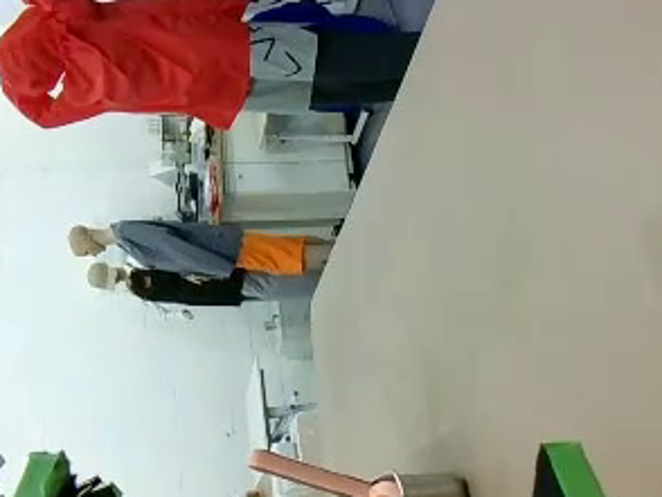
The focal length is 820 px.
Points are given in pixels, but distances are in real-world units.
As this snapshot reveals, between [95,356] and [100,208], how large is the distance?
1095 mm

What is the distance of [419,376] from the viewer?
733mm

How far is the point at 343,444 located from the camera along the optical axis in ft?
3.63

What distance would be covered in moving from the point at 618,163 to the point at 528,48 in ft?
0.40

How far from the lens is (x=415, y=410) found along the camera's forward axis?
758 mm

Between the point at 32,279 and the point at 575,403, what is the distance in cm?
557.8

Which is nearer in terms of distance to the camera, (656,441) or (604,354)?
(656,441)

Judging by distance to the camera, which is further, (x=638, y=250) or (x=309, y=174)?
(x=309, y=174)

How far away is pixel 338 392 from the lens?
1.12 metres

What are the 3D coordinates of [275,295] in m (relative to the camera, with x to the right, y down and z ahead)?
(-0.349, 0.299, 5.160)

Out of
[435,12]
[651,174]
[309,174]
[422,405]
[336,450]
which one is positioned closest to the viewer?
[651,174]

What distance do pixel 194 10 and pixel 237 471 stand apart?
3.75m

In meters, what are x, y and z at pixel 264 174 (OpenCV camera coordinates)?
(-0.412, -0.462, 5.056)

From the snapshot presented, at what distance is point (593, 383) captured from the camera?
42.0 cm

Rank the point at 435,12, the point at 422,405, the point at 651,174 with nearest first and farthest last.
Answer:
1. the point at 651,174
2. the point at 435,12
3. the point at 422,405

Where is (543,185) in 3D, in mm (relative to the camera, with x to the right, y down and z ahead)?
(126, -37, 471)

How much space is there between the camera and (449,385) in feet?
2.16

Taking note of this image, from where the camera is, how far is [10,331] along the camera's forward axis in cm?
541.2

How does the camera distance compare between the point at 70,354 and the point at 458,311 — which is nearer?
the point at 458,311

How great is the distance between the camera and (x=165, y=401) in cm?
551.7

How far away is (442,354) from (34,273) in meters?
5.36

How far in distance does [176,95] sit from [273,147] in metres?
2.58

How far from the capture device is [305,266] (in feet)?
14.68
